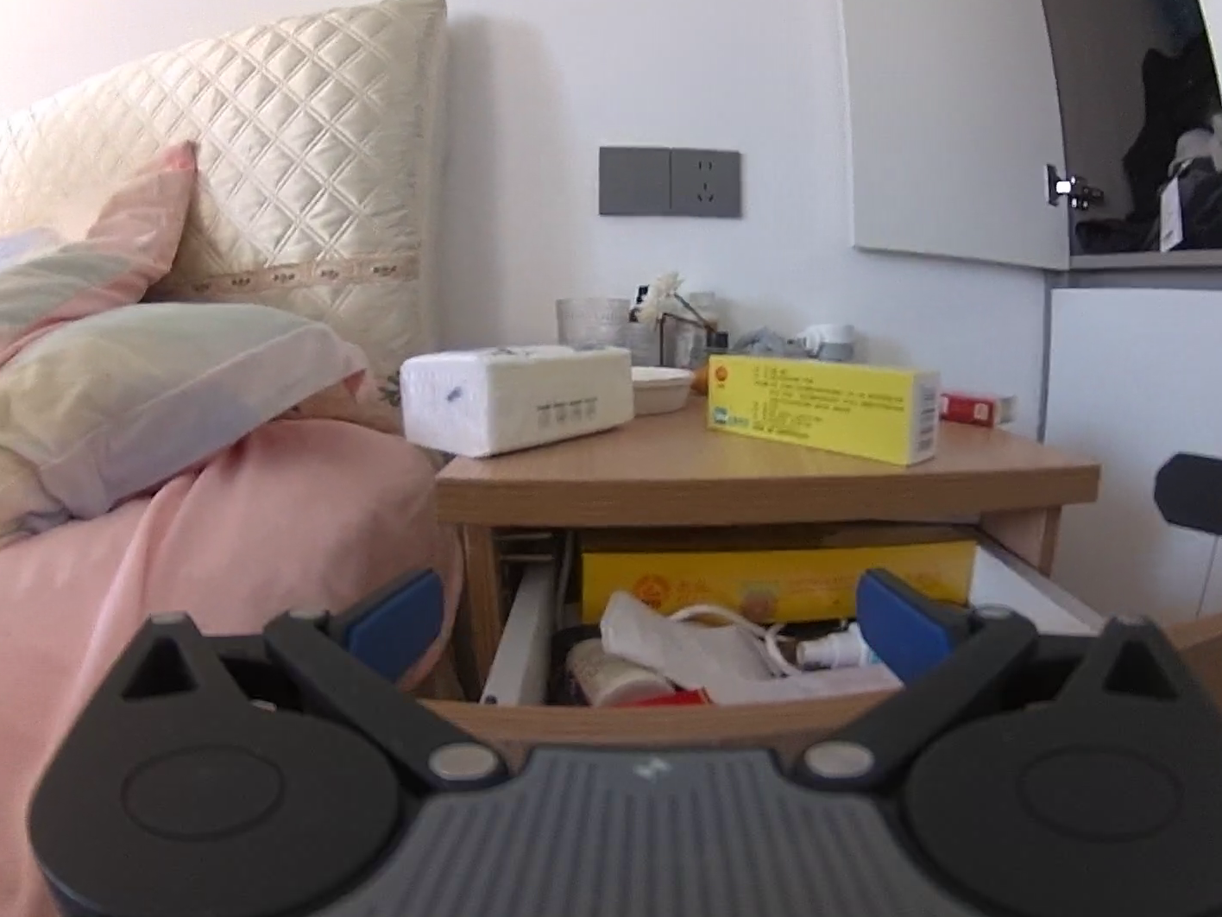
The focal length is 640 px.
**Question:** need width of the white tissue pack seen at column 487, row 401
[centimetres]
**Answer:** 5.9 centimetres.

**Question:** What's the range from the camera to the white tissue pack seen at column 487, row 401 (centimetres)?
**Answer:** 34.6 centimetres.

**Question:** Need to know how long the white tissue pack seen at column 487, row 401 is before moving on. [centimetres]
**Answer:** 15.7 centimetres.

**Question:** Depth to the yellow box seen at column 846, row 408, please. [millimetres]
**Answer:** 368 millimetres.

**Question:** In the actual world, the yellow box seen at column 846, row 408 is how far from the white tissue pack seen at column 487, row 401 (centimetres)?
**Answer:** 20.8 centimetres.

